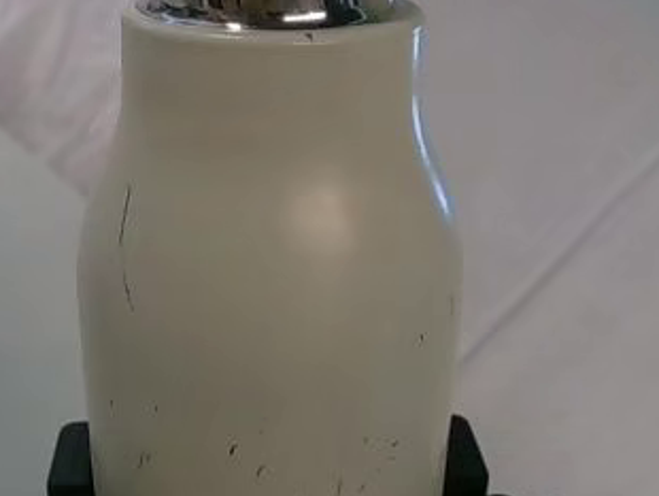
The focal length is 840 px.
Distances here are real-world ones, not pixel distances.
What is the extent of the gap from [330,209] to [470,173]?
1.465 feet

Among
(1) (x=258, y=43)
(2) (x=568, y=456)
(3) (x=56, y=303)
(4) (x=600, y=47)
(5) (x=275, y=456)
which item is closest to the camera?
(1) (x=258, y=43)

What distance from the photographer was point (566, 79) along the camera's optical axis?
20.93 inches

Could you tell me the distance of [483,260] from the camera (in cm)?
56.0

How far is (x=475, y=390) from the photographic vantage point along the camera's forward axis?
1.879 feet

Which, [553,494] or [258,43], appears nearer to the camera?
[258,43]

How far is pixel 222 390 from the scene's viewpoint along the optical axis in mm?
126

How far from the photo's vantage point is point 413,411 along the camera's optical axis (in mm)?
140

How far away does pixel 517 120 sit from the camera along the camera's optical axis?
542 mm

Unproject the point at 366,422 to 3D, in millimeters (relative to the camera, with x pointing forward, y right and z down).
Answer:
(133, 5, 27)

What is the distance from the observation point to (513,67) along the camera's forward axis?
0.540 m

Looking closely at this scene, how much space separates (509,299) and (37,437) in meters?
0.317

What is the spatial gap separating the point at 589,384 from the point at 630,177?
0.430 ft

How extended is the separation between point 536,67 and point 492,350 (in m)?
0.184

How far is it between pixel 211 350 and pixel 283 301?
0.013 metres

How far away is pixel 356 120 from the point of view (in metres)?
0.118

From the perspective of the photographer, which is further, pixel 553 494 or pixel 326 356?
pixel 553 494

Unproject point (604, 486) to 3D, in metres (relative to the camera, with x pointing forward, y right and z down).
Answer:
(0.559, 0.170, 0.148)

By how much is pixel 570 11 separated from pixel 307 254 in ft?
1.511

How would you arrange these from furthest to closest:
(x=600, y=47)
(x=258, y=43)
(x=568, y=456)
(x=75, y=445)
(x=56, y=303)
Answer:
(x=568, y=456) → (x=600, y=47) → (x=56, y=303) → (x=75, y=445) → (x=258, y=43)

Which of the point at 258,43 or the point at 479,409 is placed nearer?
the point at 258,43

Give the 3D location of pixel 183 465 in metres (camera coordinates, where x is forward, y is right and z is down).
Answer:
(0.134, -0.023, 0.034)

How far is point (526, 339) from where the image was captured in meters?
0.559
